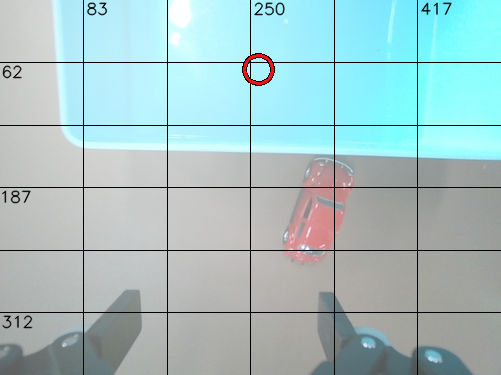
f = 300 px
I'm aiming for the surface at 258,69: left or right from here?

The answer is right.

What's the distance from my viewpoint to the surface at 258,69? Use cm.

Depth: 26.2 cm.

